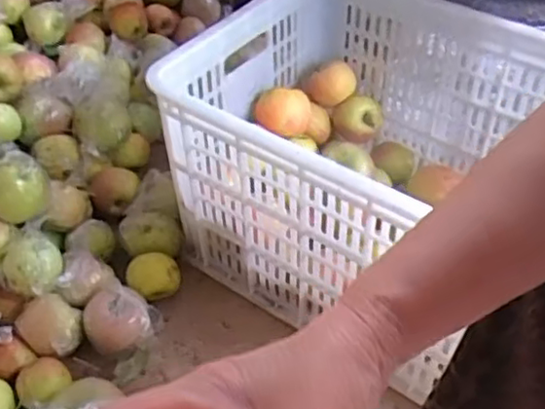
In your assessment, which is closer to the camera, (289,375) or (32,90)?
(289,375)

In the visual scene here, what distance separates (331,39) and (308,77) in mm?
65

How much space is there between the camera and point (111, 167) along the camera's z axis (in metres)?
0.968

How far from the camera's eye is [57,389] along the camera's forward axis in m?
0.740

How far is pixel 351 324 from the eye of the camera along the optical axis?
0.288m

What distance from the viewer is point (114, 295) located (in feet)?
2.636

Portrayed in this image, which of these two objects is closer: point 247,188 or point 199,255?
point 247,188

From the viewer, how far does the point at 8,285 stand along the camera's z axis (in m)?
0.811

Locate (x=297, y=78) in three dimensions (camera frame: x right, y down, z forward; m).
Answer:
(0.036, -0.182, 0.961)

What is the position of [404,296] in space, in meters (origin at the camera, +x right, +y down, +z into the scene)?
(0.059, 0.041, 0.295)

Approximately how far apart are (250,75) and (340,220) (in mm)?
293

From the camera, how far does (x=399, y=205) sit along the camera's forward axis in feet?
1.972

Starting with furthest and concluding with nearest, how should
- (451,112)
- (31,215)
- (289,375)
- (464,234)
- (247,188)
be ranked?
(451,112) > (31,215) > (247,188) > (464,234) > (289,375)

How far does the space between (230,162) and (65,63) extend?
13.65 inches

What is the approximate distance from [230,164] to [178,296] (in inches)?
8.63

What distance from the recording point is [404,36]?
88.3cm

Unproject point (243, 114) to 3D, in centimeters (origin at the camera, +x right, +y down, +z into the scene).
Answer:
(-3.9, -12.3, 90.6)

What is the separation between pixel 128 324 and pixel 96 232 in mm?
165

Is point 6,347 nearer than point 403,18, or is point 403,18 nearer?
point 6,347

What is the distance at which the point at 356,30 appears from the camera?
0.909 metres

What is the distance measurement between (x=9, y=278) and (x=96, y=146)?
238mm

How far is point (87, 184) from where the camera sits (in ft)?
2.981

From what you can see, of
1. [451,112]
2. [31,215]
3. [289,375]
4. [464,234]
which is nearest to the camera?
[289,375]
